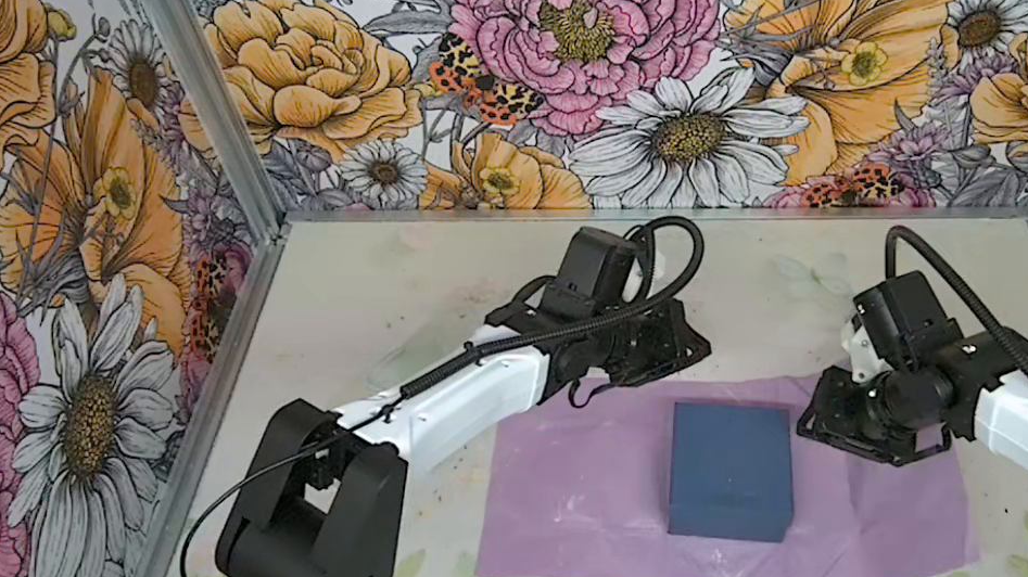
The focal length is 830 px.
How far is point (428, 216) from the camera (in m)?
1.293
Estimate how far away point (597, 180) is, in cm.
124.5
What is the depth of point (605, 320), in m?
0.765
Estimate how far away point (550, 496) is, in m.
0.947
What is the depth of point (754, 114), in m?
1.154
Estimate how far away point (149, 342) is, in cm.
97.9
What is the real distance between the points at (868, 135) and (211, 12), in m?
0.892
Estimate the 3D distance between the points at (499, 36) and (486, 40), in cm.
1.9
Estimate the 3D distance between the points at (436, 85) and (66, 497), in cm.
64.0
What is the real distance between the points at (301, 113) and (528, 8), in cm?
36.6
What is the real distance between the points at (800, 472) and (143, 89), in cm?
88.8
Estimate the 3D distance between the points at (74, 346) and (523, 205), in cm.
63.1
